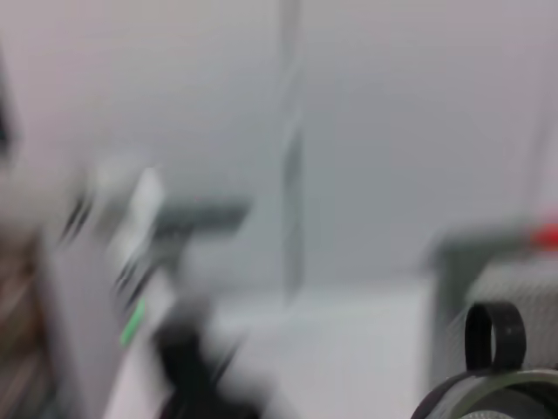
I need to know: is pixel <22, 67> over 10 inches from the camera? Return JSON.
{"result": true}
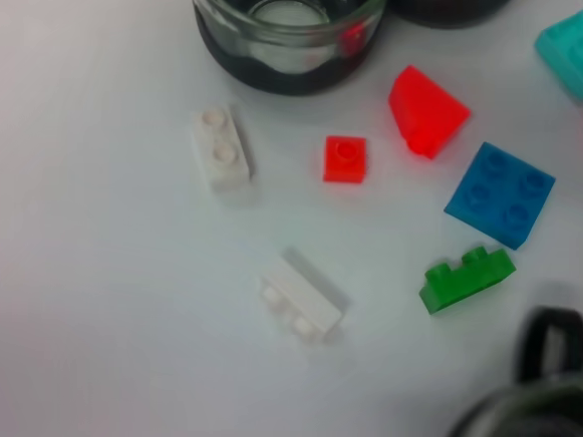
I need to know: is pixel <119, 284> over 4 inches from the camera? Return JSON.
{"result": true}
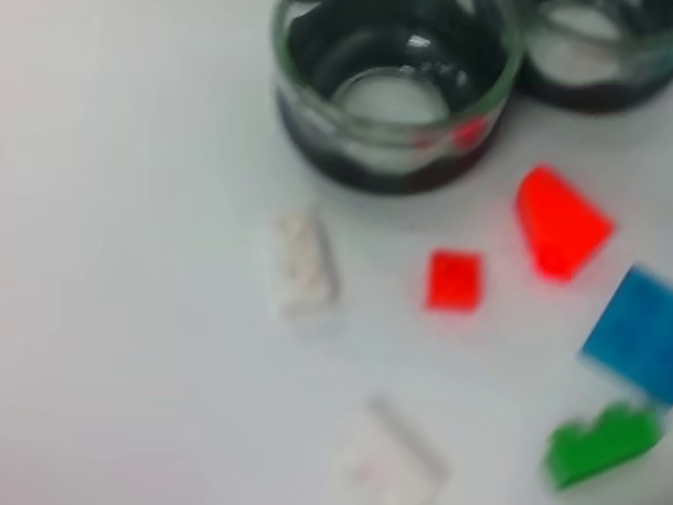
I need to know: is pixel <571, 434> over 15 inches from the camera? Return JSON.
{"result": false}
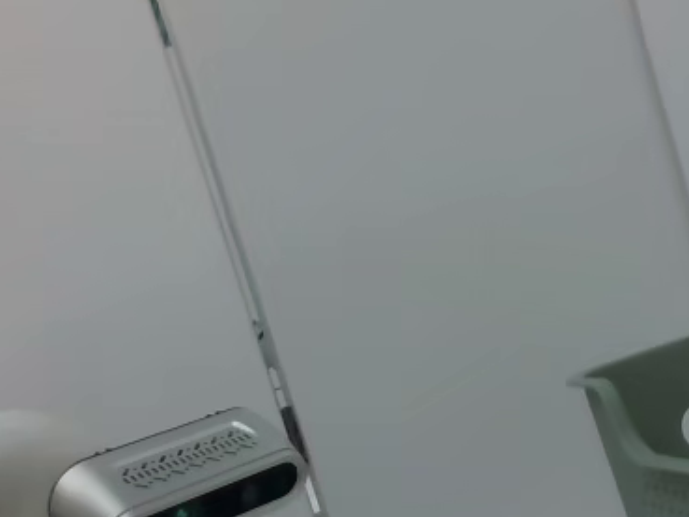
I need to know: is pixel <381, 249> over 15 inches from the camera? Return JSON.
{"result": true}
